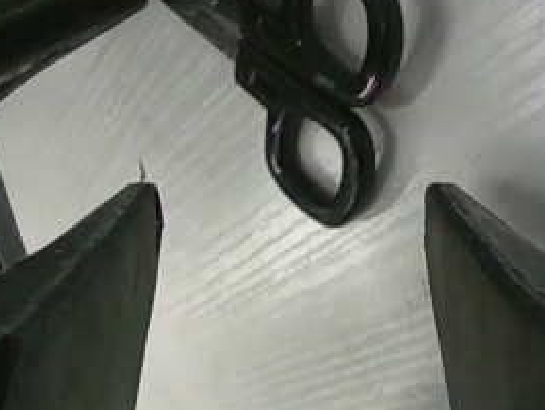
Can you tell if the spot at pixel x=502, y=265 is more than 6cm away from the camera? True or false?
True
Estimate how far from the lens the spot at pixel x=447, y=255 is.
12.6cm
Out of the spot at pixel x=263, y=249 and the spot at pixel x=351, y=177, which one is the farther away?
The spot at pixel x=263, y=249
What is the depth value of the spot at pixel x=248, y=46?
18.3cm
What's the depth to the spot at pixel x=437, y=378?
16.9cm
